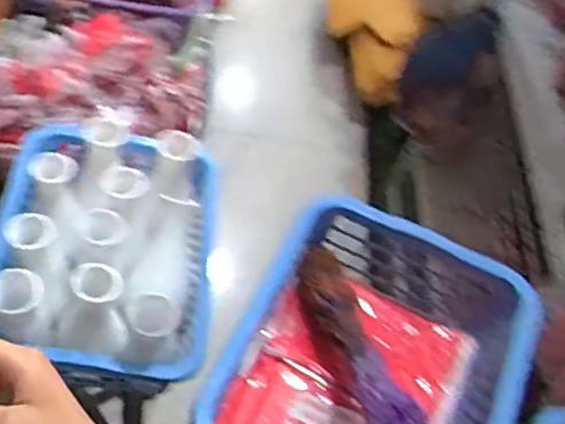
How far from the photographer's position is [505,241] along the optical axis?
4.987ft

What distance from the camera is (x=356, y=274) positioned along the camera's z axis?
999mm

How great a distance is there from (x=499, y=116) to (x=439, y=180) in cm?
34.2

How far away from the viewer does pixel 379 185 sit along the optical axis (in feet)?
7.686

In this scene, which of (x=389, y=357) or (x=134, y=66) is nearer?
(x=389, y=357)

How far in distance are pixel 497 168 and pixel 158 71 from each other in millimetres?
808

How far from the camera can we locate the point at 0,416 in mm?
351

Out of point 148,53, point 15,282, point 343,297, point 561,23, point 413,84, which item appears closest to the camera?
point 15,282

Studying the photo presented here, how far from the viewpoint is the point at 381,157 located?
2.312m

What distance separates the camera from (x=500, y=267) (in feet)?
2.955

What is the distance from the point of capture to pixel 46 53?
1.181 meters

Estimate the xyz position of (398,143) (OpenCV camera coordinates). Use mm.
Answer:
(343, -207, 2213)

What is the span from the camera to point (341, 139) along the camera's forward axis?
96.25 inches

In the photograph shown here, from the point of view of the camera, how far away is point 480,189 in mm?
1712

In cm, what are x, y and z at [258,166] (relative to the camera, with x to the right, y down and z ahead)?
(-9.4, -15.6, 233.4)

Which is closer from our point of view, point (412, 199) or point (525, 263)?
point (525, 263)

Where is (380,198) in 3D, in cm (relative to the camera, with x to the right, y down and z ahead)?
(31.0, -3.9, 233.9)

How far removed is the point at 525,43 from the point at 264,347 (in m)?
1.202

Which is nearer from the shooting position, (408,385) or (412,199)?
(408,385)

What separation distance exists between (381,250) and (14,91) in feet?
2.397

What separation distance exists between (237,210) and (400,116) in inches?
26.58

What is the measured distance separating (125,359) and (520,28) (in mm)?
1343

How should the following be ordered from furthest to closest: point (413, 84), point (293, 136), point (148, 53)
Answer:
point (293, 136), point (413, 84), point (148, 53)
